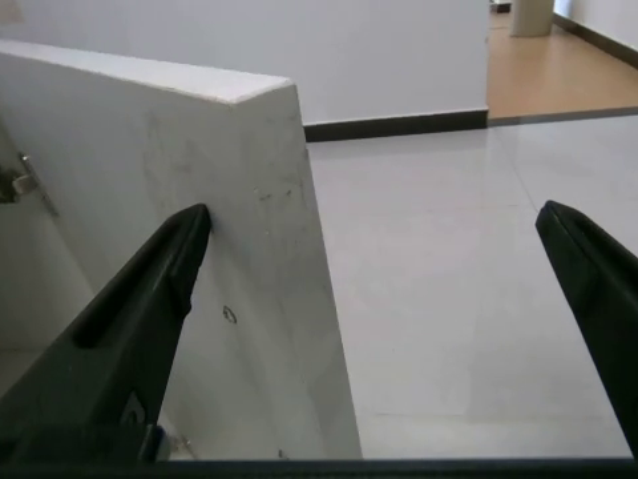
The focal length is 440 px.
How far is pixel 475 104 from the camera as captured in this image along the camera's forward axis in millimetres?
1603

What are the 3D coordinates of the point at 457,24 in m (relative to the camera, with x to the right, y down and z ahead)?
(0.467, -0.720, 1.427)

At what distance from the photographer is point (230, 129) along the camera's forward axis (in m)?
0.12

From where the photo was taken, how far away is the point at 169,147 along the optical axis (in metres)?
0.15

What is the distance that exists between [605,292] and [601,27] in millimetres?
3337

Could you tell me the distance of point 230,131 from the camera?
0.388 feet

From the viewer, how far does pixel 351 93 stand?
5.165 feet

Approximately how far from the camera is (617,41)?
241.3 centimetres

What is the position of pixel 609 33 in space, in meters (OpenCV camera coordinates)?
(1.766, -1.250, 2.513)

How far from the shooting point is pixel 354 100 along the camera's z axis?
1587 millimetres

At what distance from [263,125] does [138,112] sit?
0.06m

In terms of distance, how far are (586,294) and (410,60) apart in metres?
1.58

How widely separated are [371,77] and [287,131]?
5.010 ft

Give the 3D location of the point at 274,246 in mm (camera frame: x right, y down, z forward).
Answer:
(-13, 2, 134)

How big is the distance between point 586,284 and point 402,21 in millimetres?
1543

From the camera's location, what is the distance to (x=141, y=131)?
16.2 centimetres

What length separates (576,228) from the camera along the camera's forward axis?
0.11 metres
